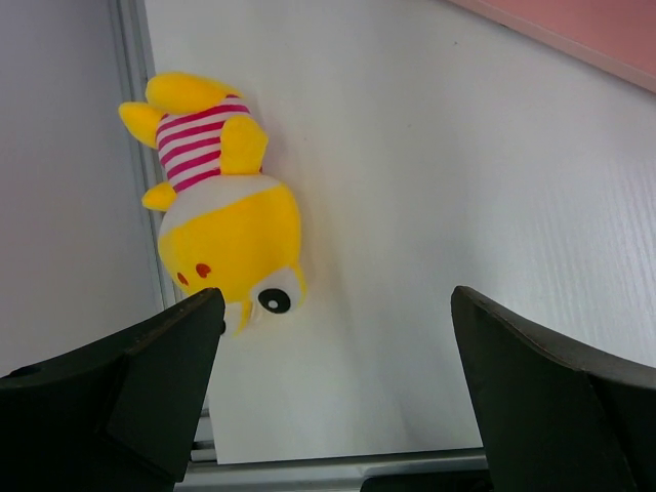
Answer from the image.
Measured from the camera, the surface at (534,241) is 0.29 metres away.
Judging by eye, the wall at (62,154) is 0.35 metres from the camera.
Checking the surface at (500,18) against the surface at (78,298), the farther from the camera turns out to be the surface at (78,298).
The z-distance from the camera to the yellow toy at (226,226) is 0.26 metres.
In camera coordinates, the surface at (509,76) has a depth of 0.29 metres.
From the viewpoint of this photo, the surface at (401,138) is 0.31 metres away.
From where the picture was taken, the surface at (25,316) is about 0.30 metres away.
